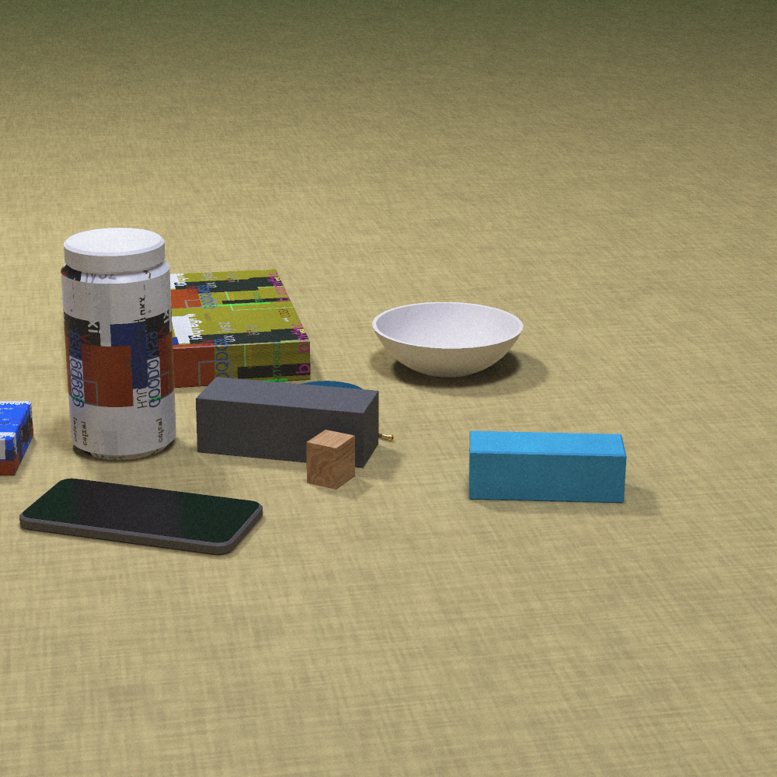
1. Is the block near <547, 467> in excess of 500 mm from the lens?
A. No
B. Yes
B
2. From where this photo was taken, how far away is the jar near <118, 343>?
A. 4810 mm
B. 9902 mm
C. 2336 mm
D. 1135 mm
D
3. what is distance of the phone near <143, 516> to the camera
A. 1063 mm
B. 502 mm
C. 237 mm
A
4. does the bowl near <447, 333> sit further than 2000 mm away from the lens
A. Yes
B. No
B
